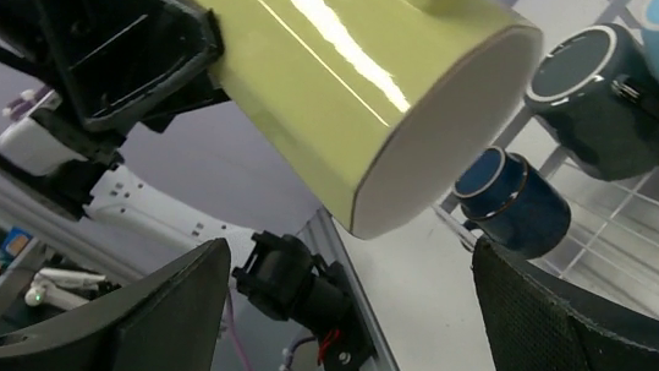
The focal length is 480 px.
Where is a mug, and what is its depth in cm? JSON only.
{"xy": [594, 96], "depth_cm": 31.7}
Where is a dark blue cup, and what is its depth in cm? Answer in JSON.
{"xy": [508, 201], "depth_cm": 35.1}
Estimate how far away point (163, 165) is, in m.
0.801
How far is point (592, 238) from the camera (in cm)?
40.5
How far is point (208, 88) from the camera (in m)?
0.226
